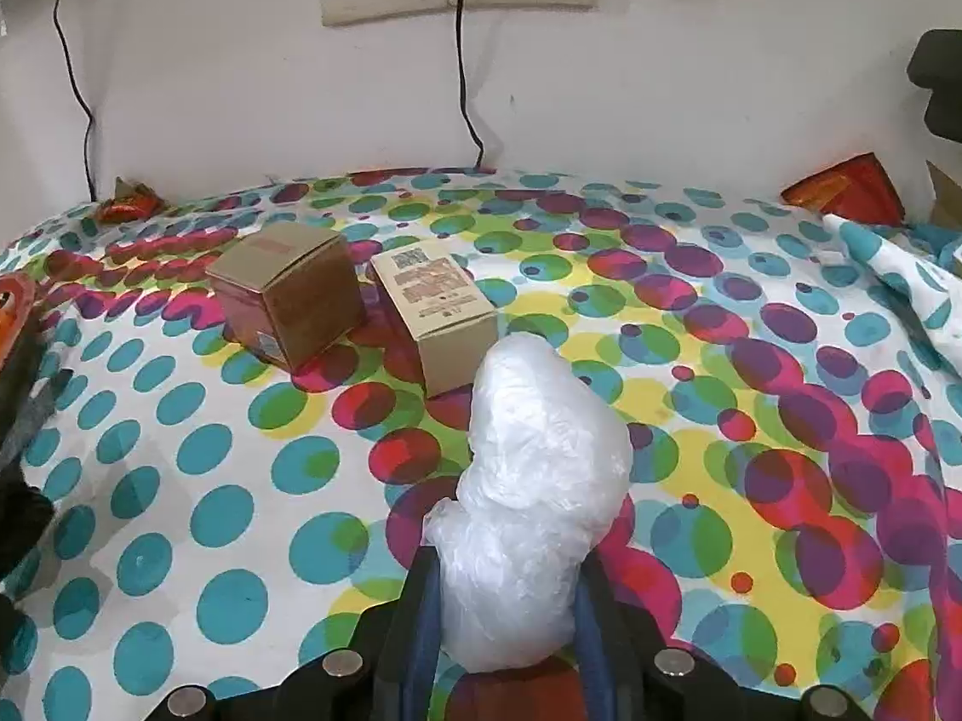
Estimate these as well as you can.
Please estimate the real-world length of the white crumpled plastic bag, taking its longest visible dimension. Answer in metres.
approximately 0.072 metres
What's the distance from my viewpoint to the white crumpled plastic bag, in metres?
approximately 0.104 metres
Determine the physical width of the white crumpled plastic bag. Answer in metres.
approximately 0.033 metres
